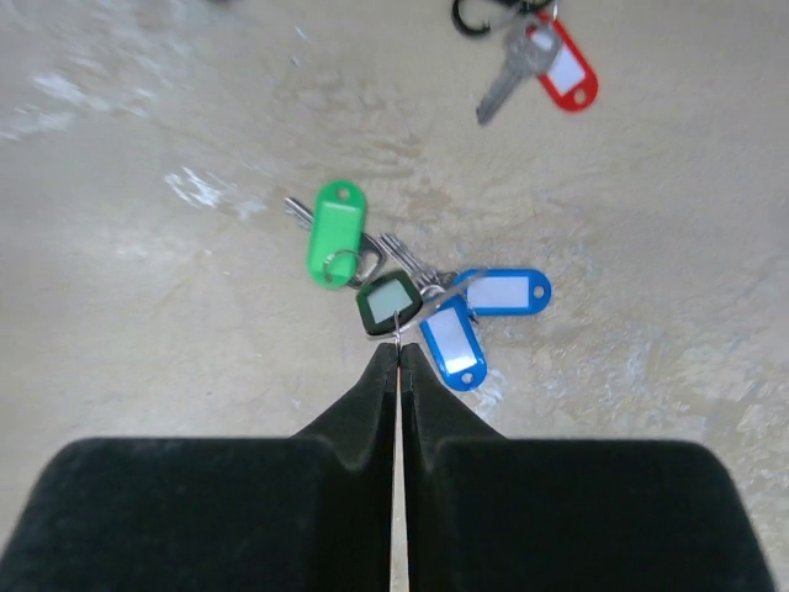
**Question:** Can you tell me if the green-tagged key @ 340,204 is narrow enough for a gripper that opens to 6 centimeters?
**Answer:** Yes

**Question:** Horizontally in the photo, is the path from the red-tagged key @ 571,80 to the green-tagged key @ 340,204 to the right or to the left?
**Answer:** left

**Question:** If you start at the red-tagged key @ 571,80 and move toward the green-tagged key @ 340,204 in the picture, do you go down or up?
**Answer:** down

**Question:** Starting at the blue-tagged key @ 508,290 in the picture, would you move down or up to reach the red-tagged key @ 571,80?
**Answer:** up

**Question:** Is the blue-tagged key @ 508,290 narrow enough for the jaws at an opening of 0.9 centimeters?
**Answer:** No

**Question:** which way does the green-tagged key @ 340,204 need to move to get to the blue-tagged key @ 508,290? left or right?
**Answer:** right

